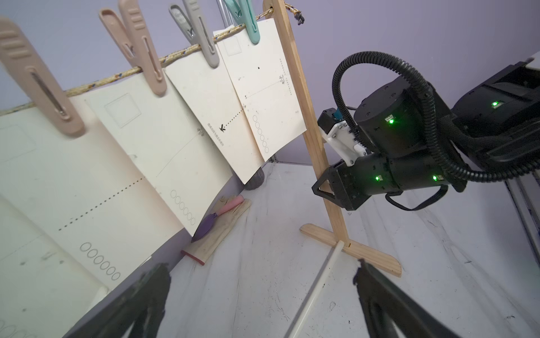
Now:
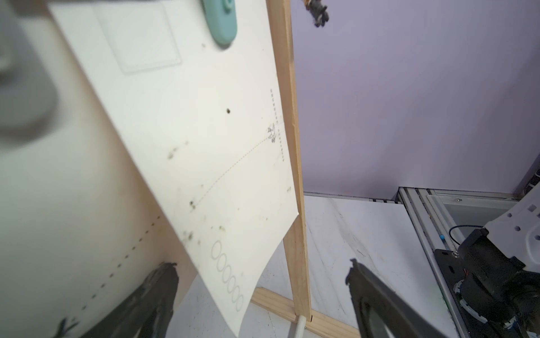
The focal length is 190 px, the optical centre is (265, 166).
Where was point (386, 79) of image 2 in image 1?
[473, 30]
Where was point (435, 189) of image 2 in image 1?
out of view
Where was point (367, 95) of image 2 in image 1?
[447, 54]
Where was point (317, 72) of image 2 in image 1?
[383, 40]
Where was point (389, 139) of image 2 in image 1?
hidden
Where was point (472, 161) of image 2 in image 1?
out of view
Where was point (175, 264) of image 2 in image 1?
moved
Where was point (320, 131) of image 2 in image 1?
hidden
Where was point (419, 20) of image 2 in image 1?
out of view
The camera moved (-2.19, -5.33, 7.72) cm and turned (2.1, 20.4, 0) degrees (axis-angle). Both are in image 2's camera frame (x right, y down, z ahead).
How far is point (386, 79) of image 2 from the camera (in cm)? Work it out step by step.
Match in image 1: (473, 30)
Lens distortion: small, but non-square pixels can throw off triangulation
Estimated depth ≈ 45.7 cm
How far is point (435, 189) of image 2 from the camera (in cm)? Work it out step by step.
Match in image 1: out of view, so can't triangulate
Estimated depth ≈ 57.6 cm
